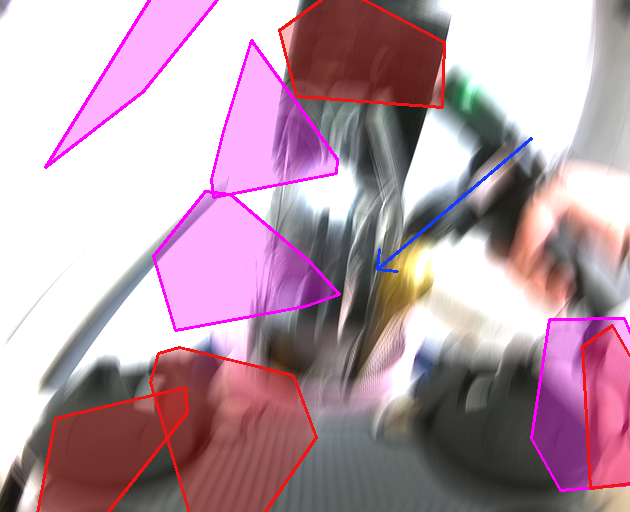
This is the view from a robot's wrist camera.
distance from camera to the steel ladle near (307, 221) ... 122 millimeters
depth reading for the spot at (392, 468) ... 48 millimeters
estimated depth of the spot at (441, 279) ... 340 millimeters
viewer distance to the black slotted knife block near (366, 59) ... 255 millimeters
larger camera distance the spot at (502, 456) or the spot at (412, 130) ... the spot at (412, 130)
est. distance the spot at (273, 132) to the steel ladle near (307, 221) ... 303 millimeters
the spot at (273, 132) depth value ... 368 millimeters
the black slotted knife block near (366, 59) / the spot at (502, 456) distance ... 342 millimeters
